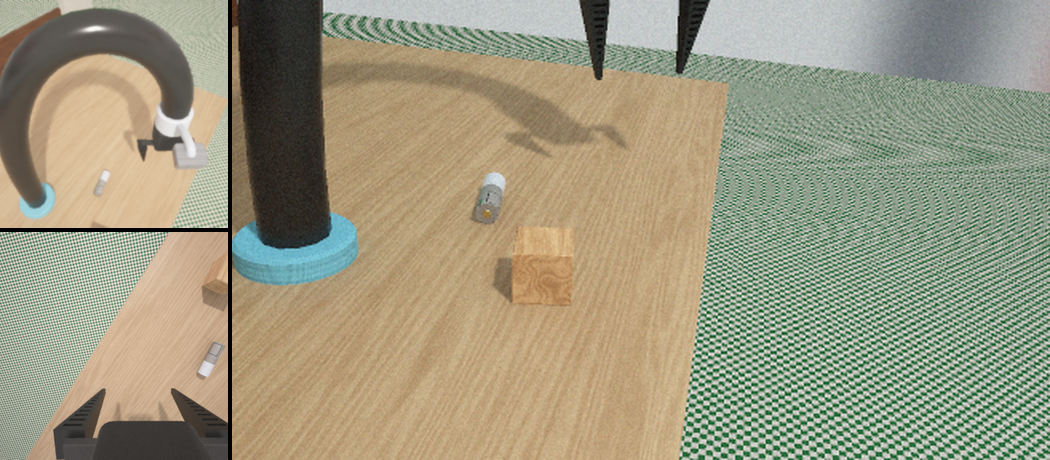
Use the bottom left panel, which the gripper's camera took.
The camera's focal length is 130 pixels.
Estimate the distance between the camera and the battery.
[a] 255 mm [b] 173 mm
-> [a]
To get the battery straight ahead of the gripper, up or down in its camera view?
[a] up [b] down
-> [a]
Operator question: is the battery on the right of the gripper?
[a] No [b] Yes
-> [b]
